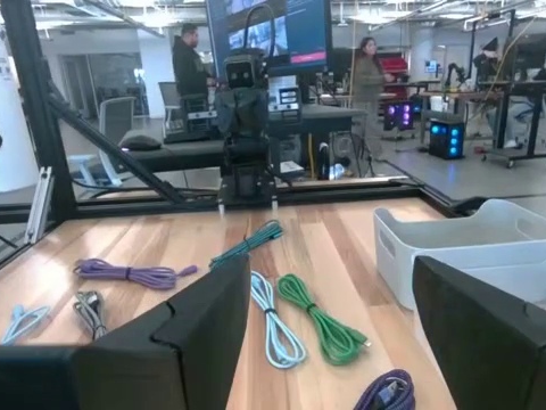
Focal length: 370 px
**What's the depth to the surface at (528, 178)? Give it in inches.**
135.7 inches.

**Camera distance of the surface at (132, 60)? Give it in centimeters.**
387.5 centimeters.

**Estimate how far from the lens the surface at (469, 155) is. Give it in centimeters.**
431.9 centimeters.

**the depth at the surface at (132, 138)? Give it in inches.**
43.0 inches.

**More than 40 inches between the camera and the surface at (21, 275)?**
No.

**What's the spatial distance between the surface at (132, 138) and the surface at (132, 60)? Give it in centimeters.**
322.7 centimeters.

